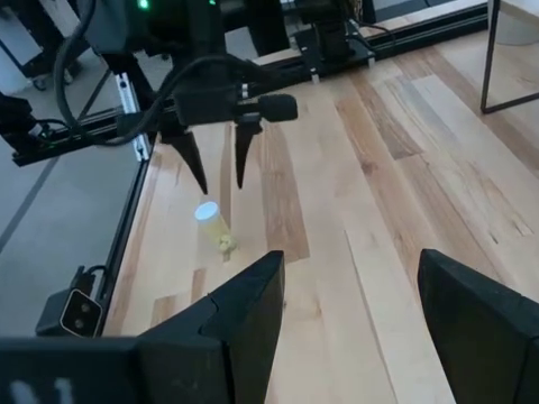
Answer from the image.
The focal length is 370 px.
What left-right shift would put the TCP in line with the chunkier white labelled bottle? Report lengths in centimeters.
12.7 centimetres left
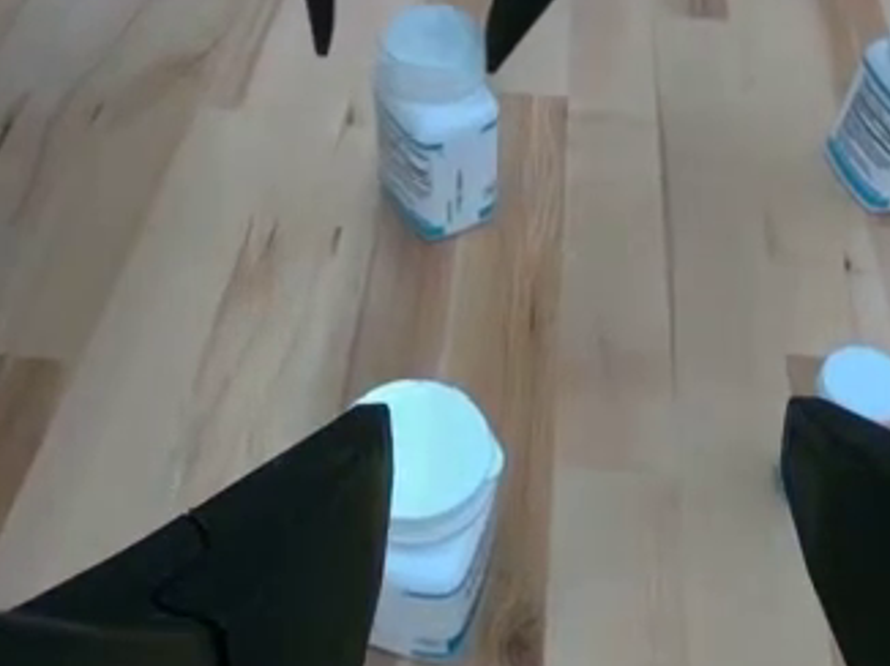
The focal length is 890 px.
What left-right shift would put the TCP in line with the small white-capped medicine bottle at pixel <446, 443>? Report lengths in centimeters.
2.5 centimetres left
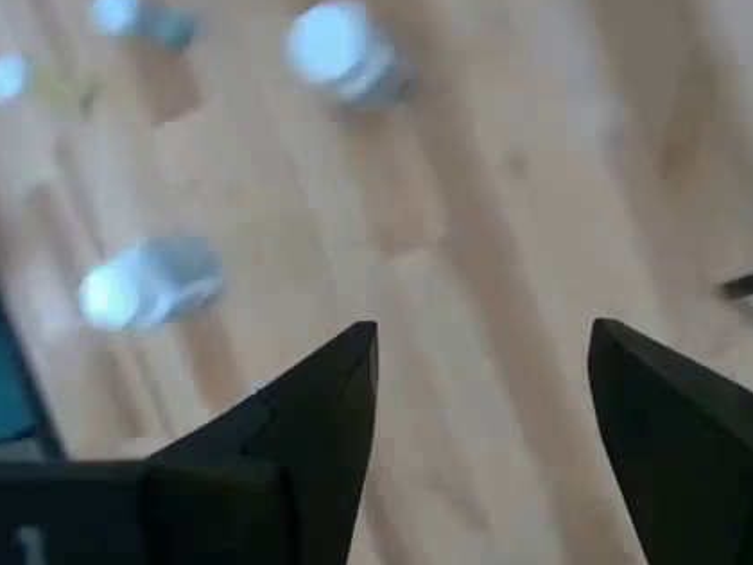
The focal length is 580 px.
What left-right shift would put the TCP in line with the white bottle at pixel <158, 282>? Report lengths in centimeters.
17.8 centimetres left
